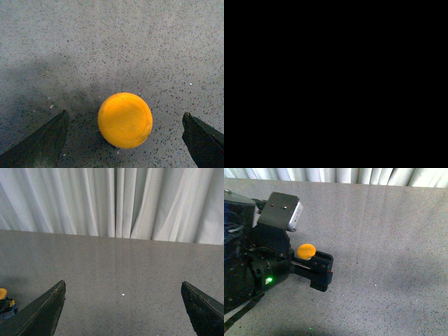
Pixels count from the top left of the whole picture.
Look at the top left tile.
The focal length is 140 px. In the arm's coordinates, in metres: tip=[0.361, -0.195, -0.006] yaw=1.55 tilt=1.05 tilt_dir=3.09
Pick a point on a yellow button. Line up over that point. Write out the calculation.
Yellow button: at (125, 120)
Going straight down, the gripper lands at: (124, 115)
Gap right in the picture ≈ -0.002 m
Gap up in the picture ≈ -0.006 m
Picture right, in the arm's axes = (cos(yaw), sin(yaw)) = (cos(1.55), sin(1.55)) = (0.021, 1.000)
Picture up, in the arm's axes = (-sin(yaw), cos(yaw)) = (-1.000, 0.021)
Move = gap right × picture right + gap up × picture up = -0.002 × (0.021, 1.000) + (-0.006) × (-1.000, 0.021) = (0.006, -0.002) m
Goal = tip + move = (0.361, -0.195) + (0.006, -0.002) = (0.367, -0.197) m
Length of the move = √(0.006² + (-0.002)²) = 0.006 m
Lined up already (within 0.02 m)? 0.006 < 0.02, so yes
